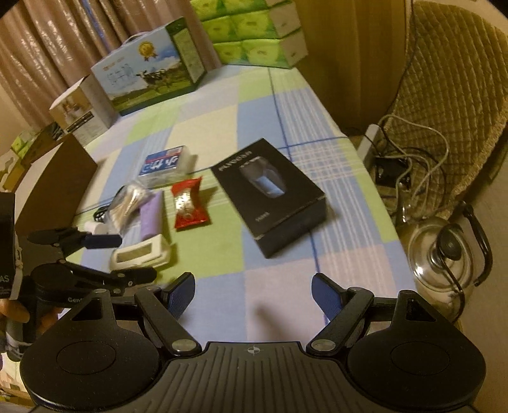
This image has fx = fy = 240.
What is the depth value of the pastel checked cloth in m? Digits only.
0.221
In this image, is the black FLYCO box @ (279, 204) narrower than 0.19 m?
Yes
How far into the scene is the black FLYCO box @ (279, 204), counting from the camera in m? Digits only.
0.219
